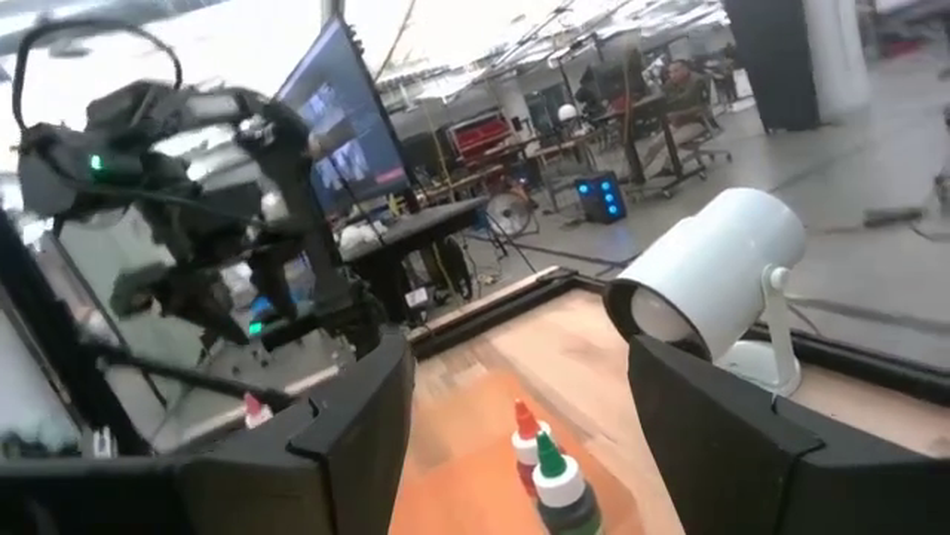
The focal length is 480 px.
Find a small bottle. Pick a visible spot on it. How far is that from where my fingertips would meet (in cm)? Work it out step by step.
Where the fingertips would meet: pixel (523, 353), depth ≈ 10.9 cm
Small bottle: pixel (569, 510), depth ≈ 26.4 cm
Ahead = object depth − fingertip depth = 26.4 − 10.9 = 15.5 cm
Right of the fingertips ≈ 4.0 cm
Down from the fingertips ≈ 11.3 cm
Straight-line distance = √(ahead² + right² + down²) = √(15.5² + 4.0² + 11.3²) = 19.6 cm
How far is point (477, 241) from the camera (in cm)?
529.3
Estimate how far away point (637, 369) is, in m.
0.10
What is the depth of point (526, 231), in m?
5.32
